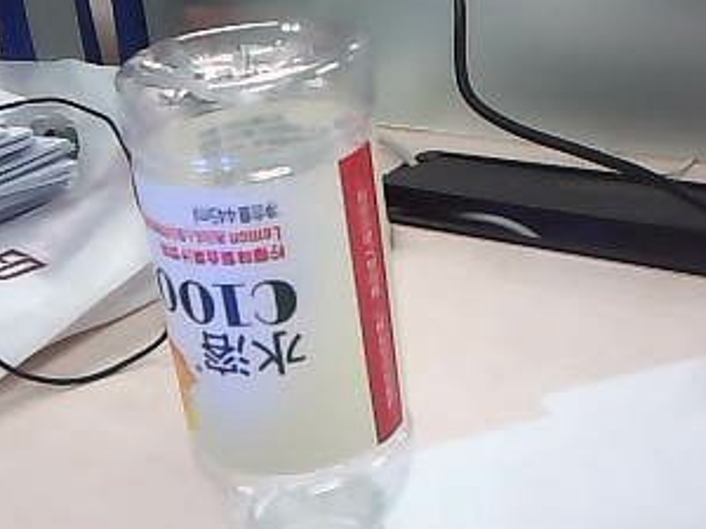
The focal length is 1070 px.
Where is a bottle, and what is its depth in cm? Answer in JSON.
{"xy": [245, 118], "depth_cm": 24.9}
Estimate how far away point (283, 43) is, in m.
0.27
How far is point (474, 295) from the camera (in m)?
0.55
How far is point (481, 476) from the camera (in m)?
0.42
